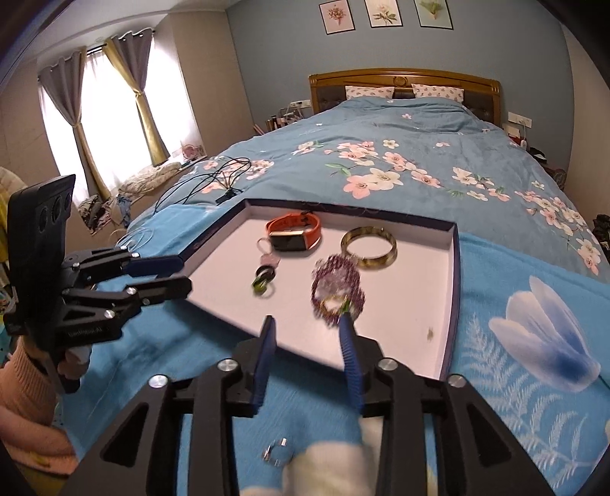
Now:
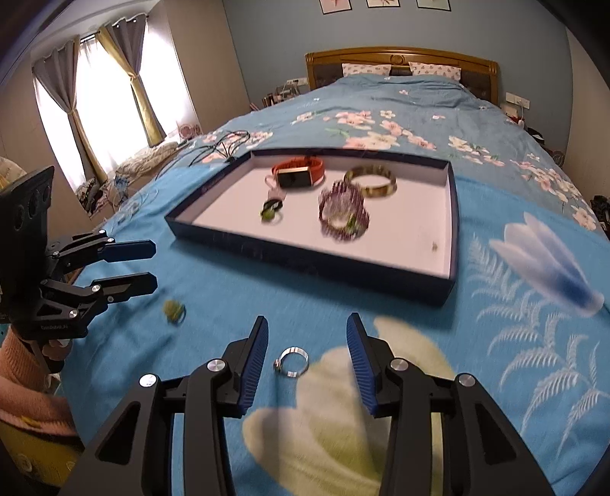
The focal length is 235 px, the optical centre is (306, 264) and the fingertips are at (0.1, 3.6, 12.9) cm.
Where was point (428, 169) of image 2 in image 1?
[432, 231]
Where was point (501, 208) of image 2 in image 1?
[506, 274]
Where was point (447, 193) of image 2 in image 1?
[450, 260]
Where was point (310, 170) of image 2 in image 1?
[305, 234]
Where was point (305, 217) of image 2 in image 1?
[299, 289]
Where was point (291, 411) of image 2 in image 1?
[278, 492]
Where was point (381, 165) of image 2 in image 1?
[381, 227]
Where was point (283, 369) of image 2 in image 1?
[271, 458]
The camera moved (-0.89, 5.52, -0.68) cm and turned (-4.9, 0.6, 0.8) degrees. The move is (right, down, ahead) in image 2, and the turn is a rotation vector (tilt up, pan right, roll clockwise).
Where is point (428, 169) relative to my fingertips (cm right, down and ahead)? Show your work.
In image 1: (432, 231)
Lens distortion: too large to triangulate
Depth by eye ≈ 23.6 cm
Right of the camera ≈ 14.6 cm
Down from the camera ≈ -11.4 cm
Offset = (right, down, depth) - fingertips = (14.6, -11.4, 23.6) - (0.1, 3.6, 12.9) = (14.5, -15.0, 10.7) cm
Between the fingers? no
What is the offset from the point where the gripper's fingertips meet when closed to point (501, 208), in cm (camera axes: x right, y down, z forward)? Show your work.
In image 1: (506, 274)
Lens distortion: too large to triangulate
Depth by eye ≈ 19.0 cm
Right of the camera ≈ 21.9 cm
Down from the camera ≈ -6.2 cm
Offset = (right, down, depth) - fingertips = (21.9, -6.2, 19.0) - (0.1, 3.6, 12.9) = (21.8, -9.8, 6.1) cm
Between the fingers? no
